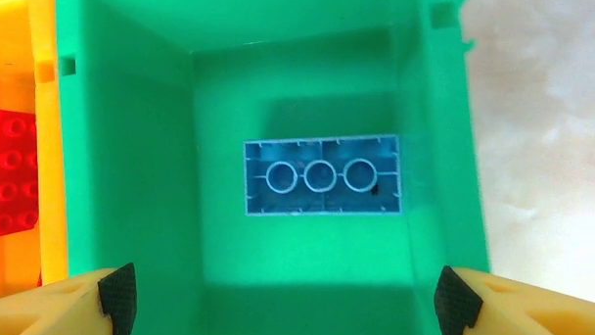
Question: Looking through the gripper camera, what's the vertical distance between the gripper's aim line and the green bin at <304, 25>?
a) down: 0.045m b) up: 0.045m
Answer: b

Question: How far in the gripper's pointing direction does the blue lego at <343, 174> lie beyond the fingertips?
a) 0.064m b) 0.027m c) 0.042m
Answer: a

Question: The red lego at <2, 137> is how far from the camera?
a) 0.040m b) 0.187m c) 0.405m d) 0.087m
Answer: b

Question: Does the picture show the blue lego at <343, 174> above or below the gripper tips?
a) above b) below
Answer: a

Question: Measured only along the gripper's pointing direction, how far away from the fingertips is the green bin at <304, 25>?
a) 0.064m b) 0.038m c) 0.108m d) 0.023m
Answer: c

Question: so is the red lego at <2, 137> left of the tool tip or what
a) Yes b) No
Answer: a

